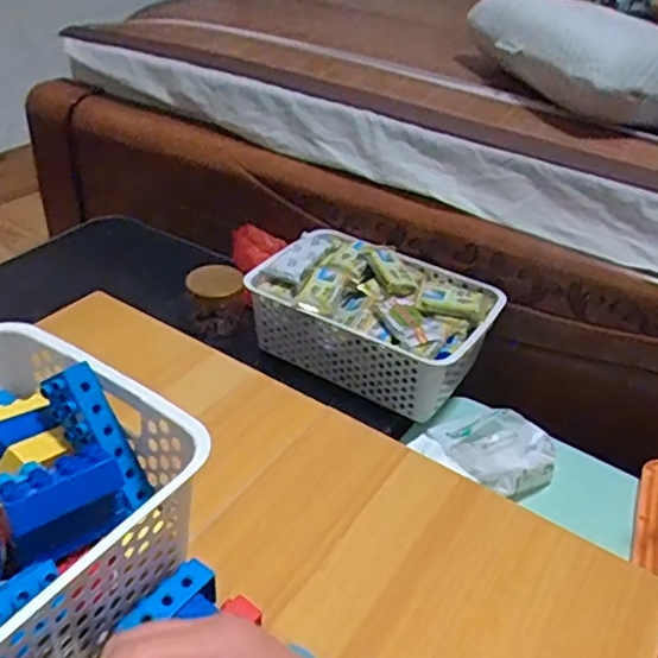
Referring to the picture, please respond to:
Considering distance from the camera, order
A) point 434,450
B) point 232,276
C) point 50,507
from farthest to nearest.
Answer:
point 232,276, point 434,450, point 50,507

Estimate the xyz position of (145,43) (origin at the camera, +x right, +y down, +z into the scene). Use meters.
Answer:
(-0.337, -0.524, 1.238)

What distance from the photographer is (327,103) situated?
1.018 meters

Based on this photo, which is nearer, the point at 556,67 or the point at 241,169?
the point at 556,67

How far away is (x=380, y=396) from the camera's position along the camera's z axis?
87.0cm

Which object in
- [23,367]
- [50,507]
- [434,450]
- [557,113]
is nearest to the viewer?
[50,507]

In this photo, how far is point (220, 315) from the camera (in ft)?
3.301

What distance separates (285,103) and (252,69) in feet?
0.473

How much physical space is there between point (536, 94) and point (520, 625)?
32.81 inches

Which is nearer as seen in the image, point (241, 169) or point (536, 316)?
point (536, 316)

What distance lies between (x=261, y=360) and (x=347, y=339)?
0.191 meters

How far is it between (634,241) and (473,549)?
0.575 metres

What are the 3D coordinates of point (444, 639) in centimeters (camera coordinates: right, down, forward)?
(7.5, 20.0, 43.4)

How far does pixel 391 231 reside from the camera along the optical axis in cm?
102.5

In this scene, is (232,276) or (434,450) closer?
(434,450)

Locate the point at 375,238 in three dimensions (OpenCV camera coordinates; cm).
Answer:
(7.2, -14.0, 104.0)

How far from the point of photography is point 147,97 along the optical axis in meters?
1.231

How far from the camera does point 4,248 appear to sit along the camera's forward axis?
1.762m

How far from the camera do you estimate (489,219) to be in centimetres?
96.5

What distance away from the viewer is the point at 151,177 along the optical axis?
1.224 m

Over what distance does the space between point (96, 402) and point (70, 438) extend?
31 millimetres

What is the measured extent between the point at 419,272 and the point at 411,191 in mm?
125

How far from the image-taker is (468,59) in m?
1.185
